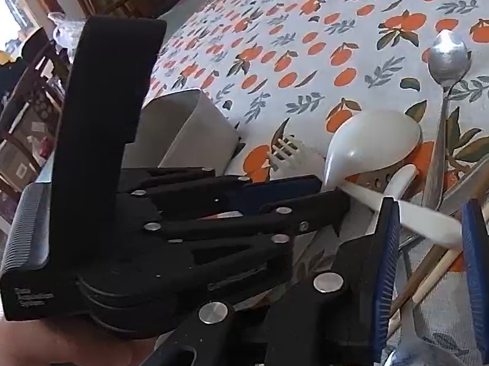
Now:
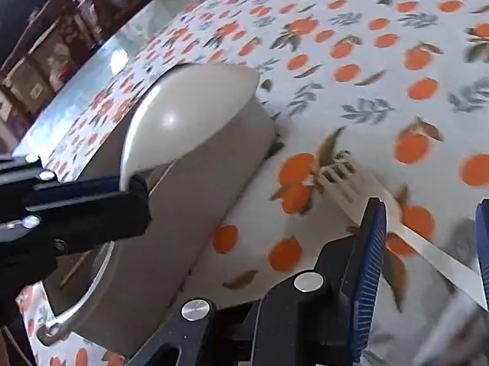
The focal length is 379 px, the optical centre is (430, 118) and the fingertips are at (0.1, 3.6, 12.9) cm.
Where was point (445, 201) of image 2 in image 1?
[365, 152]
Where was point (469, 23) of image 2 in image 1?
[380, 20]
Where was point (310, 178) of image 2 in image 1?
[267, 161]
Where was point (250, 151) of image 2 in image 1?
[219, 152]
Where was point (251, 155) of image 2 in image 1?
[222, 157]
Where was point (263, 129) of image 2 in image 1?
[228, 137]
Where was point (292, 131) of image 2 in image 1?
[250, 132]
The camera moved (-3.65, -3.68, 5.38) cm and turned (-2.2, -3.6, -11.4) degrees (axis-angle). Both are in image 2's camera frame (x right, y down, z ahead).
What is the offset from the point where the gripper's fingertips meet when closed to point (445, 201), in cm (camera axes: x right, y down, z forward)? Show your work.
Match in image 1: (365, 152)
Lens distortion: small
Corrected for the turn = (365, 152) rotated by (2.2, 3.6, 11.4) degrees = (385, 126)
Disparity in y = 126 - 201 = -75 px
Pixels from centre = 126 - 118 = 8 px
Depth = (focal length · move down - pixels from centre · move ahead) / disparity = (379 · (-3.68) - 8 · 5.38) / (-75) = (-1394.72 - 43.04) / (-75) = -1437.76 / (-75) = 19.2 cm
Right of the camera = (x - centre x) · depth / focal length = (445 - 430) · 19.2 / 379 = 0.8 cm
Down from the camera = (y - centre y) · depth / focal length = (201 - 118) · 19.2 / 379 = 4.2 cm
From the fingertips = (right, down, depth) - fingertips = (0.8, 4.2, 19.2) - (0.1, 3.6, 12.9) = (0.7, 0.6, 6.3) cm
Between the fingers? no
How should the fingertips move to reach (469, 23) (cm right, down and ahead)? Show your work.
Match in image 1: (380, 20)
Lens distortion: small
Corrected for the turn = (380, 20) rotated by (2.2, 3.6, 11.4) degrees = (425, -1)
Disparity in x = 425 - 469 = -44 px
Pixels from centre = 425 - 430 = -5 px
Depth = (focal length · move right - pixels from centre · move ahead) / disparity = (379 · (-3.65) - (-5) · 5.38) / (-44) = (-1383.35 - (-26.9)) / (-44) = -1356.45 / (-44) = 30.8 cm
Right of the camera ≈ 3.2 cm
Down from the camera ≈ -7.9 cm
From the fingertips = (right, down, depth) - fingertips = (3.2, -7.9, 30.8) - (0.1, 3.6, 12.9) = (3.1, -11.5, 17.9) cm
Between the fingers? no
